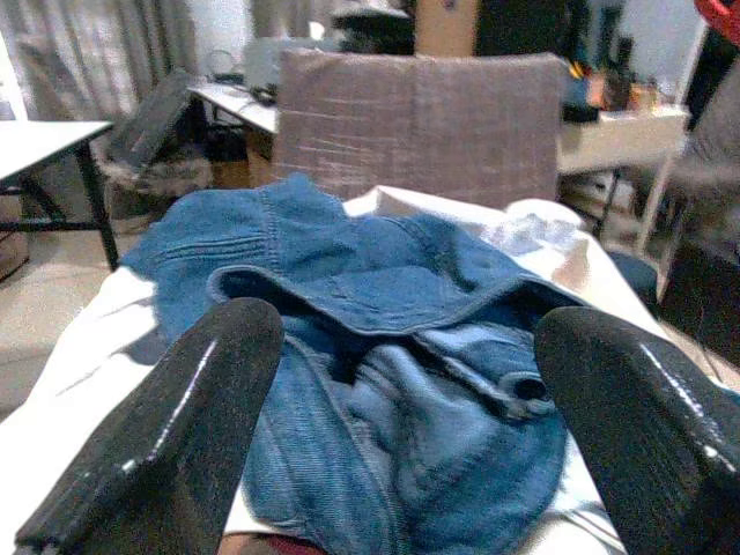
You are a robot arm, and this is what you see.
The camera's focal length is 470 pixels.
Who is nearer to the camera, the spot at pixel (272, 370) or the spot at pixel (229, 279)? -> the spot at pixel (272, 370)
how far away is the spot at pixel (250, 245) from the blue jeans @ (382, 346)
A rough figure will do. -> 14 cm
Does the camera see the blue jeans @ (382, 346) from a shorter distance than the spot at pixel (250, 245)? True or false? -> true
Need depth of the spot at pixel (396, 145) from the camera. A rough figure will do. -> 60 cm
